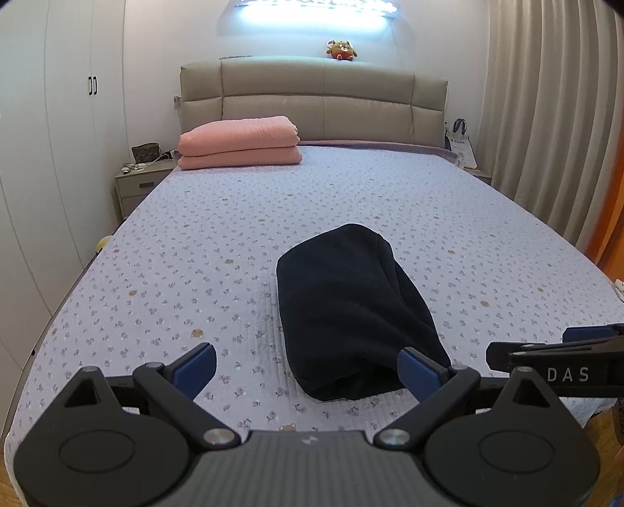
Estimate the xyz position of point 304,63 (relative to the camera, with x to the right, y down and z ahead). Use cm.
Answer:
(-5.4, -132.2, 178.4)

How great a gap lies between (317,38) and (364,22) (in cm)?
40.1

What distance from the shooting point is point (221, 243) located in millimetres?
755

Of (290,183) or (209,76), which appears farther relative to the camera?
(209,76)

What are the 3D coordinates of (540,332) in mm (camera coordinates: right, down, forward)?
(514, 168, 511)

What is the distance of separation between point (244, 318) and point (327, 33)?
222.4cm

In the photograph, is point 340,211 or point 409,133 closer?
point 340,211

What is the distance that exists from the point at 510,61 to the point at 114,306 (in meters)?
2.73

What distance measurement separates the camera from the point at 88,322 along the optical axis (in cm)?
46.6

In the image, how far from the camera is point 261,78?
1783mm

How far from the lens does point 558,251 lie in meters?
0.89

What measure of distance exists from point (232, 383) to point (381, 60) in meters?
2.42

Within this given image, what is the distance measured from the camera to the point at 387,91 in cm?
195.6

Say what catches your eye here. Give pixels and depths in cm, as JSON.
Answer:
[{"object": "dark navy garment", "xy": [353, 308], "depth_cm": 43.5}, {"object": "nightstand", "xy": [143, 185], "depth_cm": 180.0}, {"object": "flowered bed cover", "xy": [188, 253], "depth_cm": 70.4}, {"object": "padded headboard", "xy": [313, 100], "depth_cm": 189.5}, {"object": "folded pink blanket", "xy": [239, 143], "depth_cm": 139.8}, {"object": "plush toy", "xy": [341, 49], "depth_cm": 183.3}]

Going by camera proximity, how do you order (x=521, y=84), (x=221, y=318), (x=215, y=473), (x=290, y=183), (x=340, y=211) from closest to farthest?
(x=215, y=473) < (x=221, y=318) < (x=340, y=211) < (x=290, y=183) < (x=521, y=84)

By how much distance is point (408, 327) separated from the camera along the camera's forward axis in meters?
0.43

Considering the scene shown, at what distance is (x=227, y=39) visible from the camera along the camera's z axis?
1748mm

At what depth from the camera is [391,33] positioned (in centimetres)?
184.4
